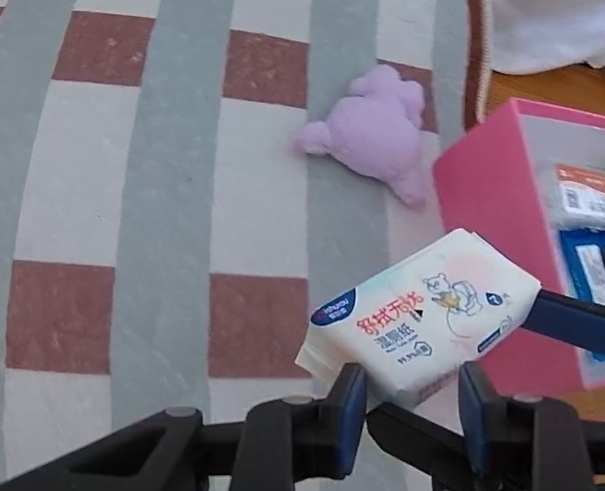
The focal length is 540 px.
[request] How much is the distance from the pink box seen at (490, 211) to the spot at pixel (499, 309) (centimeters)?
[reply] 20 centimetres
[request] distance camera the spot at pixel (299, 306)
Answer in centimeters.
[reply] 36 centimetres
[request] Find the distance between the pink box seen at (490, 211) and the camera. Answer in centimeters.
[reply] 36 centimetres
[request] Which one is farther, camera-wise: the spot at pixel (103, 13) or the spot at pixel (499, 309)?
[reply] the spot at pixel (103, 13)
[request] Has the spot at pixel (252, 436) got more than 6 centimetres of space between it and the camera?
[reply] yes
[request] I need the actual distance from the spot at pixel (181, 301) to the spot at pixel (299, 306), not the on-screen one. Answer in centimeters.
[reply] 8 centimetres
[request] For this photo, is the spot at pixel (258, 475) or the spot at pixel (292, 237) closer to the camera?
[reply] the spot at pixel (258, 475)
